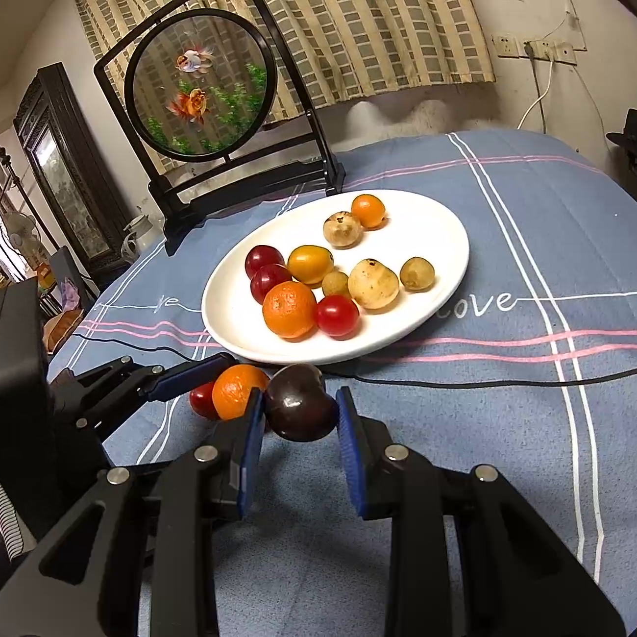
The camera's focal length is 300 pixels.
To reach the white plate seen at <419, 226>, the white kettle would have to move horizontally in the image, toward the right.
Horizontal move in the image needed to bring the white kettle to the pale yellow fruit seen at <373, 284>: right.
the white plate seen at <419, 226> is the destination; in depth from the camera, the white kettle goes closer
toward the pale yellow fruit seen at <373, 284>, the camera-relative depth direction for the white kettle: closer
